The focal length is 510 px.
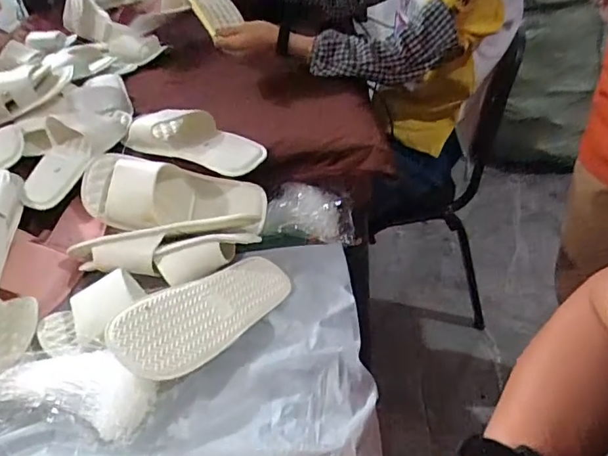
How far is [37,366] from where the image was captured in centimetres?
56.2

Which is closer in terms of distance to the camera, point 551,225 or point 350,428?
point 350,428

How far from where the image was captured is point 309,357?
0.56 meters

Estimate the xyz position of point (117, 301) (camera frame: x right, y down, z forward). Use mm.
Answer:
(-222, 88, 605)

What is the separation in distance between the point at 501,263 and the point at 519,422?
1.55m

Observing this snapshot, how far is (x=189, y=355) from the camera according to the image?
21.27 inches

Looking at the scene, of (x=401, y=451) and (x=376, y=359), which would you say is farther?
(x=376, y=359)

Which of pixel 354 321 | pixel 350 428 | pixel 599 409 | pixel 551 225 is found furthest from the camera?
pixel 551 225

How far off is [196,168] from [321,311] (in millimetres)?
301

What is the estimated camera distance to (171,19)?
3.855 ft

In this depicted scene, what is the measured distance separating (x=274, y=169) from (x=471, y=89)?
57.7cm

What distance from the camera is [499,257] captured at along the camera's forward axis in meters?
1.81

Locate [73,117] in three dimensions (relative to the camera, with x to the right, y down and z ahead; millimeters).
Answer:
(-368, -176, 813)

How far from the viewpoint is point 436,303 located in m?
1.53

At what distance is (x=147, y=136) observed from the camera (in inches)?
31.03

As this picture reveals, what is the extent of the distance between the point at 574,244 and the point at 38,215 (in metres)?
0.87

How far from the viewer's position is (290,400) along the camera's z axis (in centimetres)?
53.7

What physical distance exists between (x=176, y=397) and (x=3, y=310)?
262 mm

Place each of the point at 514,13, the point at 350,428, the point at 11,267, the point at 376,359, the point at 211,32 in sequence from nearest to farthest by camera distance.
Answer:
1. the point at 350,428
2. the point at 11,267
3. the point at 211,32
4. the point at 514,13
5. the point at 376,359

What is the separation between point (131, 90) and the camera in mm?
1117

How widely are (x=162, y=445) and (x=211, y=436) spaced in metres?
0.05

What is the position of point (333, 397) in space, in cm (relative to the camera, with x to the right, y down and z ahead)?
(3.1, 17.8, 53.4)

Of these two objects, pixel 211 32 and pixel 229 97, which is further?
pixel 229 97
